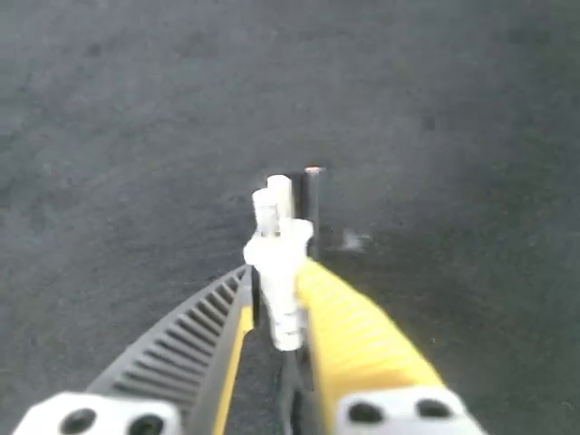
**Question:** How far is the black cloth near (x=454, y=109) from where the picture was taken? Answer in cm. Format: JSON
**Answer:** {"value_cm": 11.1}

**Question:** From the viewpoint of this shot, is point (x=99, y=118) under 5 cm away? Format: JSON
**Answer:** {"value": false}

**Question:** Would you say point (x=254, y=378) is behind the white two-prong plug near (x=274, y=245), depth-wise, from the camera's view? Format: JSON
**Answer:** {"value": true}

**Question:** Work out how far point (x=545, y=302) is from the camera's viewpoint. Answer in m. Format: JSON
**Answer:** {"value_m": 0.137}

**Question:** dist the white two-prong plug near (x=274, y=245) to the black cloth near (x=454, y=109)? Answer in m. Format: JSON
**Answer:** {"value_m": 0.061}

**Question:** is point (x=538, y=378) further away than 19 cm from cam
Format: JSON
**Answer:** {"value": false}

